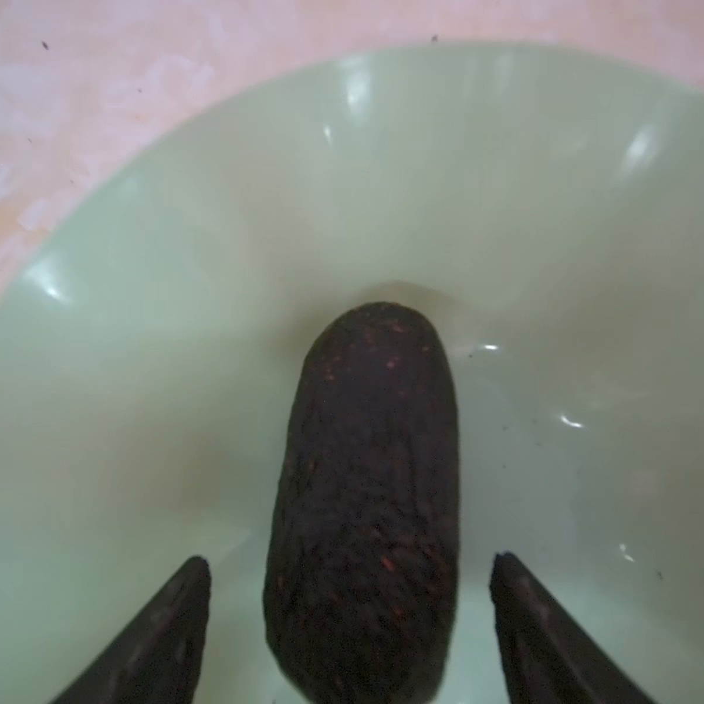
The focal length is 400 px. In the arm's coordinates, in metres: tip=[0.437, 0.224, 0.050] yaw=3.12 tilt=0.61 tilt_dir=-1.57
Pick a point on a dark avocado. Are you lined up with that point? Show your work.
Dark avocado: pixel (364, 506)
Going straight down, the gripper lands at: (343, 577)
Offset right in the image: about 0.006 m
Offset up in the image: about 0.016 m
Image right, in the arm's axes = (cos(yaw), sin(yaw)) = (cos(3.12), sin(3.12)) = (-1.000, 0.022)
Image up, in the arm's axes = (-sin(yaw), cos(yaw)) = (-0.022, -1.000)
Move = offset right * image right + offset up * image up = 0.006 * (-1.000, 0.022) + 0.016 * (-0.022, -1.000) = (-0.006, -0.016) m
New position = tip + move = (0.437, 0.224) + (-0.006, -0.016) = (0.431, 0.208) m
Length of the move = sqrt((-0.006)^2 + (-0.016)^2) = 0.017 m
Lined up (within 0.02 m)? 0.017 < 0.02, so yes
